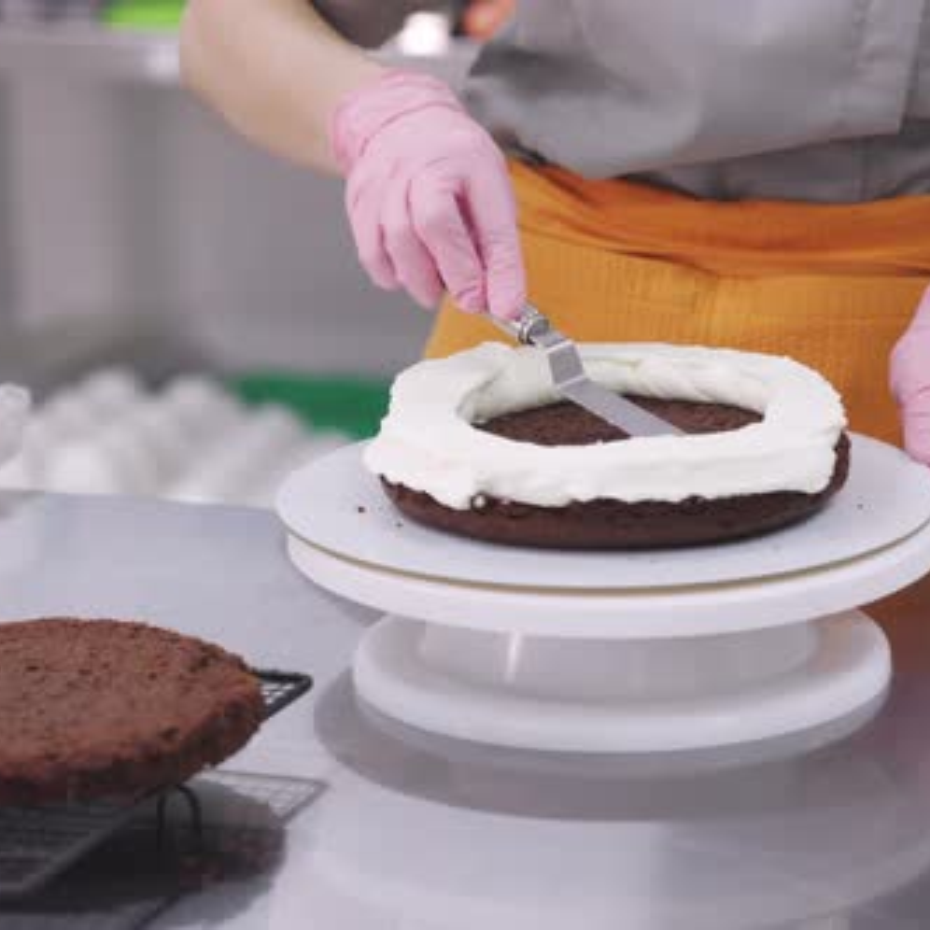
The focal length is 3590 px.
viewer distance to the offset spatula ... 1.62 meters
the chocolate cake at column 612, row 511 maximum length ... 0.19 meters
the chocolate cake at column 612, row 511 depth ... 1.51 meters
